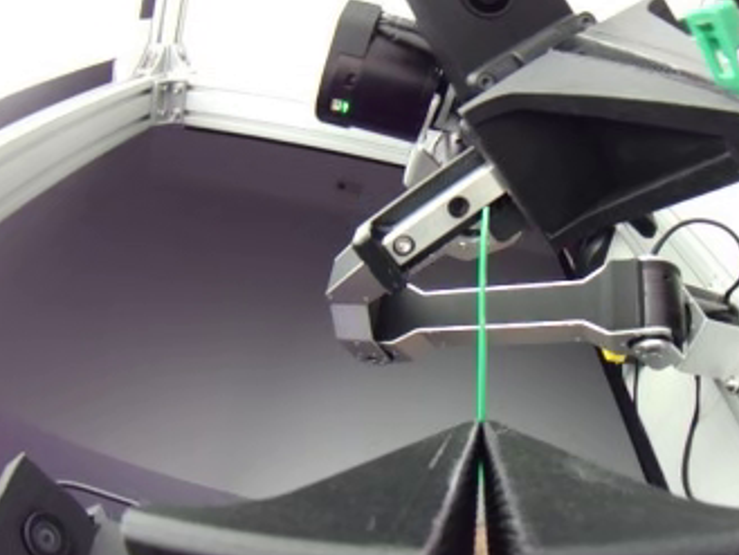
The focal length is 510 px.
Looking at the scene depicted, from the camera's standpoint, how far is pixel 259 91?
0.709 m

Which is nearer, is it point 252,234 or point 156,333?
point 156,333

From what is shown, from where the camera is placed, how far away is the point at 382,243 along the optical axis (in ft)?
0.511

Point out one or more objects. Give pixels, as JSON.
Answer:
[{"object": "tie", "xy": [479, 304]}]

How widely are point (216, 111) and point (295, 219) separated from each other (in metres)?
0.298

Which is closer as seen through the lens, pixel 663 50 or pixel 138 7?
pixel 663 50

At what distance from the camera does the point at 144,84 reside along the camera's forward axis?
652 millimetres

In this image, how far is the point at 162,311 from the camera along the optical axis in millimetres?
788

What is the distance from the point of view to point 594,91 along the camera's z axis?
0.091 metres

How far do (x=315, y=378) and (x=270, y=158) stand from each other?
544 millimetres

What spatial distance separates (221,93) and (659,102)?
0.732m

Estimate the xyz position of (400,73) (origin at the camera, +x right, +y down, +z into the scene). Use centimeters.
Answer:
(1.1, -9.2, 21.8)

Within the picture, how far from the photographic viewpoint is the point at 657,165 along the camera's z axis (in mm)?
100

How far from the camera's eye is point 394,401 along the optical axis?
72.4cm

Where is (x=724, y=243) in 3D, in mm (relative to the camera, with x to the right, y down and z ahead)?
(387, -42, 465)

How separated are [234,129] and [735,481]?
2.559 ft

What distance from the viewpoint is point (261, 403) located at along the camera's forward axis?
0.701 metres

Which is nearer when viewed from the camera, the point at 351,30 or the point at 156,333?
the point at 351,30
